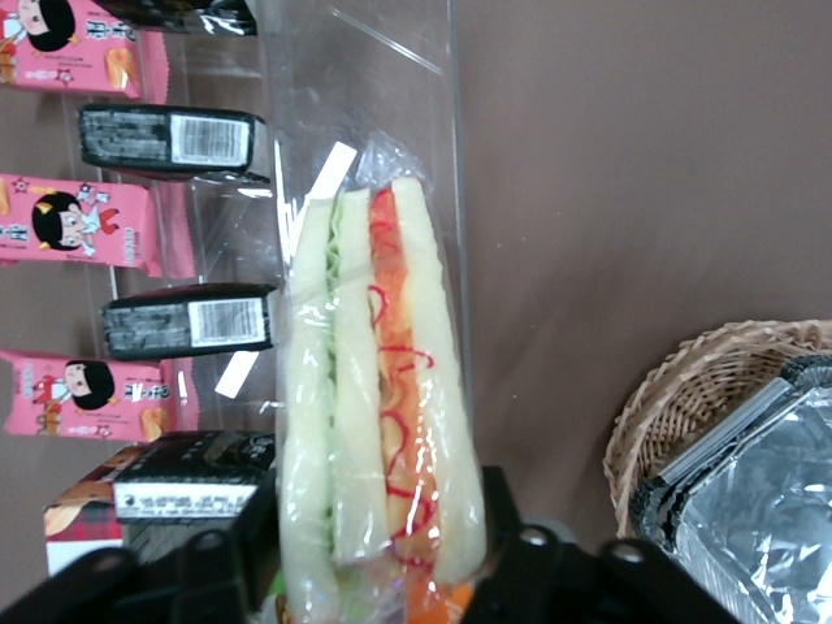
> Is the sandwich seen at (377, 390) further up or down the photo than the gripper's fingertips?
up
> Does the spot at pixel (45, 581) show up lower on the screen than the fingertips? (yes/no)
yes
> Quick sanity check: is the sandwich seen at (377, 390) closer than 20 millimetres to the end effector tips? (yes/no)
no
